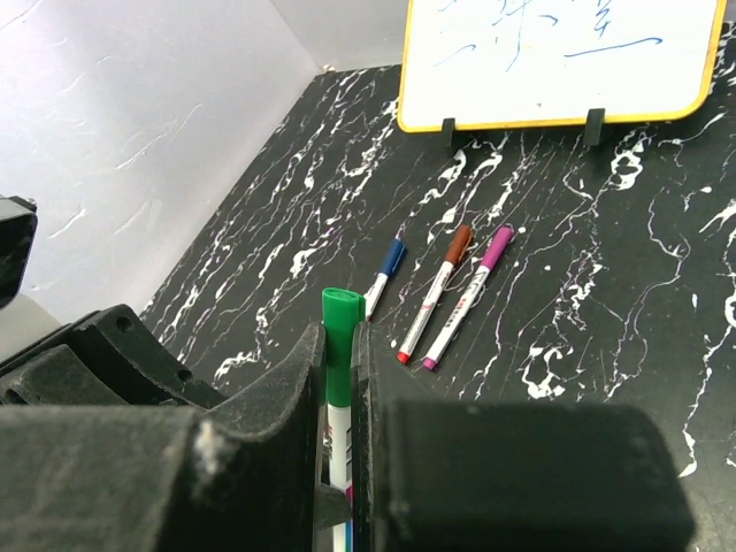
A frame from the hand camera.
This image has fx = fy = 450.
(1) How far off is pixel (174, 75) from whoever took this picture? A rough figure will do.
Solution: Approximately 26 in.
(2) How far does the camera sit from pixel (477, 137)? A rough figure will do.
Solution: About 20 in.
(3) Guess how far pixel (708, 40) is from the lens. A rough figure will do.
Solution: That's 13 in.
(4) For the log: distance between pixel (114, 252) and pixel (437, 469)? A rough figure will do.
Solution: approx 29 in
(5) Which is more close to camera, pixel (114, 252) or pixel (437, 469)?
Solution: I'd say pixel (437, 469).
(6) Tell me how far it is between pixel (708, 40) and pixel (174, 75). A rough figure will do.
Solution: Roughly 25 in in a straight line.
(7) How far off is pixel (284, 30) from whoever took this picture? A rough figure will do.
Solution: 30 in from the camera.
